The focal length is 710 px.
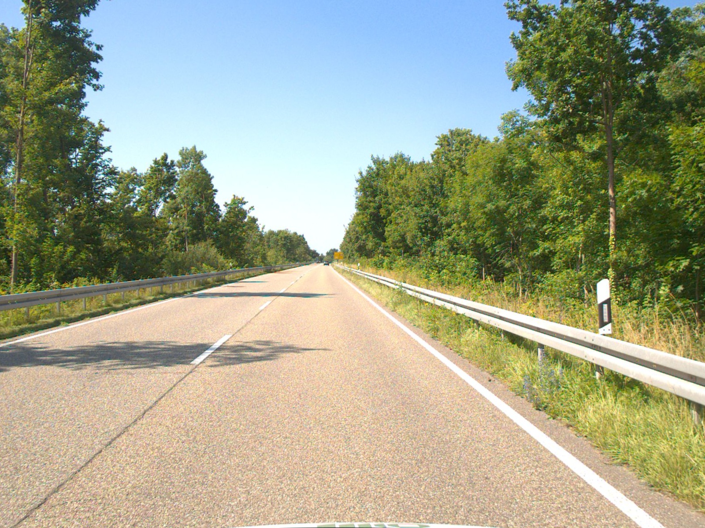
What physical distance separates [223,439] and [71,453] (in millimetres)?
1225

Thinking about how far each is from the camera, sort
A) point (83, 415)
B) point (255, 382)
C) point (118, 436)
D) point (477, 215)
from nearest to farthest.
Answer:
point (118, 436) < point (83, 415) < point (255, 382) < point (477, 215)

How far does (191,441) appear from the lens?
5.99 metres

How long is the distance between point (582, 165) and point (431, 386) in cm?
1277

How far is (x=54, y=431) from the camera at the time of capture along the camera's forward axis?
6.25m

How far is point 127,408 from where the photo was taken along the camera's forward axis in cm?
725

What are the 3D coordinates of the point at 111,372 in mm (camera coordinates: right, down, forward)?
(-3310, 1414, 9691)

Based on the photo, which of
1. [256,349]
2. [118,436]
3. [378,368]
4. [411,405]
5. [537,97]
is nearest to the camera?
[118,436]

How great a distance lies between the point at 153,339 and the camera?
45.1ft

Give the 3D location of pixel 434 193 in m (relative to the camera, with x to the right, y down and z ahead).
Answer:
(4.96, -4.05, 43.15)

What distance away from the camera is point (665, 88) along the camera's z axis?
20.9 m

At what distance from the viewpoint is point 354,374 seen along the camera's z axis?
377 inches

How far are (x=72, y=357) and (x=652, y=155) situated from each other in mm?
15565

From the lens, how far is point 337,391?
26.9 ft

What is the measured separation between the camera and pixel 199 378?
9.16 m

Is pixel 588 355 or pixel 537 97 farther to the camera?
pixel 537 97

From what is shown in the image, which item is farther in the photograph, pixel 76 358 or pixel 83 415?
pixel 76 358

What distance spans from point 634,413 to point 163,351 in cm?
792

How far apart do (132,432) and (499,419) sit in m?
3.44

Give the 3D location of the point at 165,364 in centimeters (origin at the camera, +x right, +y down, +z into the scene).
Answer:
(-274, 140, 1035)

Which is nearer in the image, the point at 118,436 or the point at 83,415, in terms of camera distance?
the point at 118,436

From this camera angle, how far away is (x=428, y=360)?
11043 mm

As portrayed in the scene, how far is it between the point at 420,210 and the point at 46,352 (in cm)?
3571
